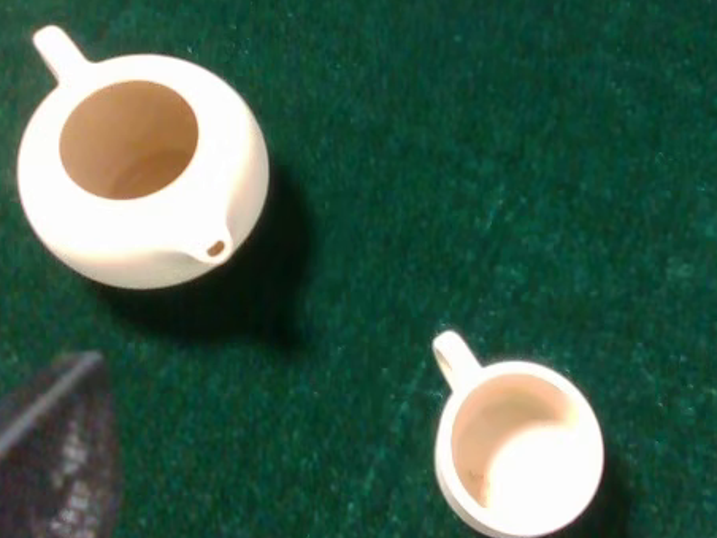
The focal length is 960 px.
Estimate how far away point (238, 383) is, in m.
0.368
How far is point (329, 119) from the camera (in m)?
0.417
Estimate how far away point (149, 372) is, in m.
0.367
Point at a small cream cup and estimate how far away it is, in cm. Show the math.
Location: (519, 453)
Opposite edges: (436, 436), (601, 434)
Apparent size = √((601 − 436)² + (436 − 434)²) = 165 px
Actual size ≈ 5.6 cm
Distance = focal length × actual size ÷ apparent size = 960 × 5.6 ÷ 165 = 32.6 cm
